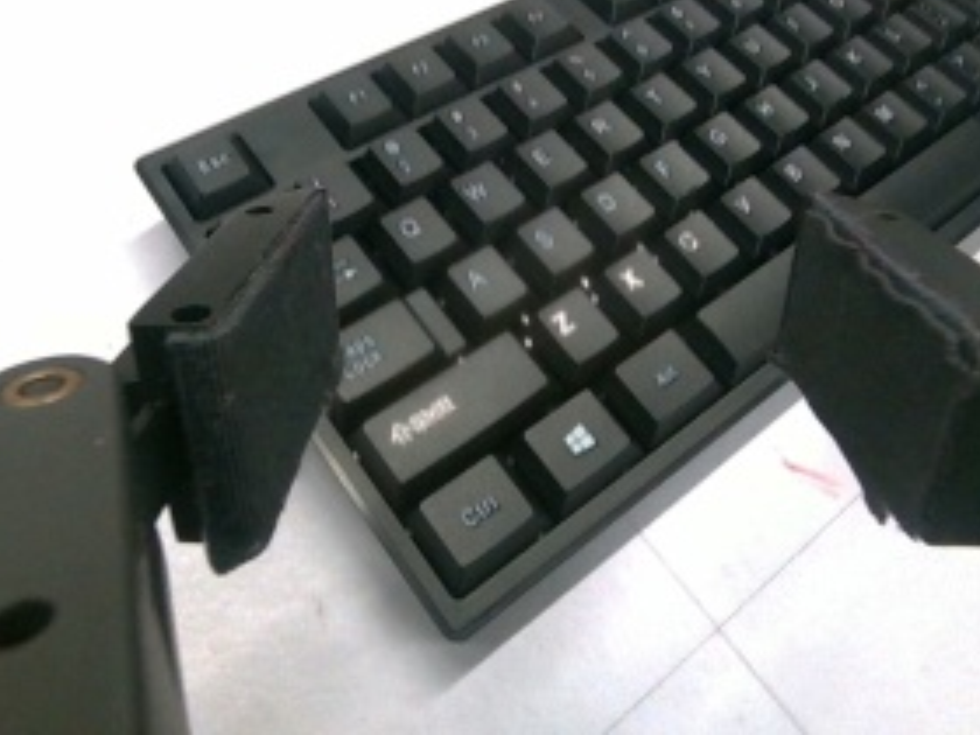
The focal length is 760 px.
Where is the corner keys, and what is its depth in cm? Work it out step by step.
Position in the image: (484, 404)
Edges: (375, 461), (531, 362)
Apparent size = √((531 - 375)² + (461 - 362)²) = 185 px
True size ≈ 3.6 cm
Depth = focal length · true size / apparent size = 760 · 3.6 / 185 = 14.8 cm
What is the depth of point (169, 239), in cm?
18.3
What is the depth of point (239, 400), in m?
0.080
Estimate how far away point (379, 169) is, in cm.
17.5
